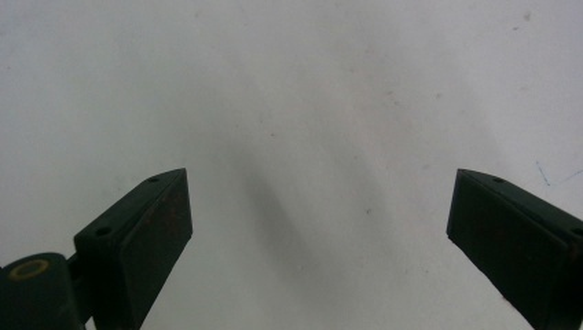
Prompt: how far is it the spot at (285, 235) to the spot at (492, 224)
In cm, please. No need to be exact. Say it as you would aloud.
Response: nine centimetres

Prompt: how far is it the spot at (303, 285) to the spot at (24, 121)
In cm, please. No need to be exact. Say it as you would aloud.
Response: fifteen centimetres

Prompt: how far is it the spot at (283, 297) to the spot at (396, 50)
In cm, please. No need to be exact. Say it as you would aloud.
Response: thirteen centimetres

Prompt: Along the viewing direction, how far away is the spot at (24, 121)? In cm, please. No need to be exact. Say it as you would aloud.
Response: fourteen centimetres

